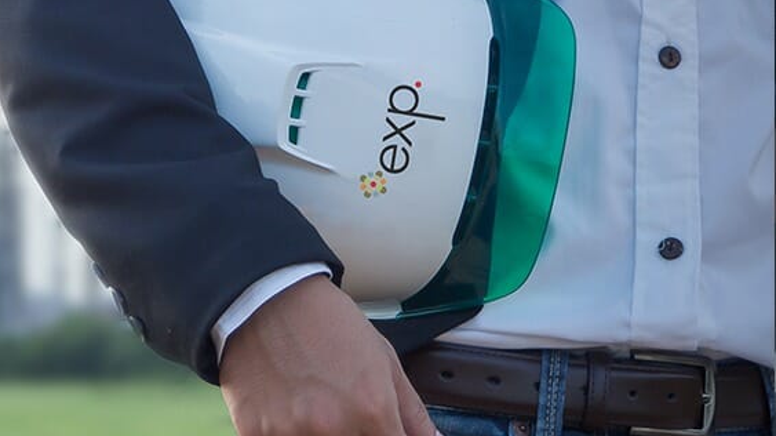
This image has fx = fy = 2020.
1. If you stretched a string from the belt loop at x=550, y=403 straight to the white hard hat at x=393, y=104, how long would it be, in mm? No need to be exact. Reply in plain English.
Somewhere around 190 millimetres.
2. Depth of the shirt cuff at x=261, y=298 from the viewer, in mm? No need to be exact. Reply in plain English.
Roughly 984 millimetres.
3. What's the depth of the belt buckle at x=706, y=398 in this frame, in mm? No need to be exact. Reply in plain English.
It's roughly 1161 millimetres from the lens.
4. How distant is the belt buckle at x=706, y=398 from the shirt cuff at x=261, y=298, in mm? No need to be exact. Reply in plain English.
Around 326 millimetres, point to point.
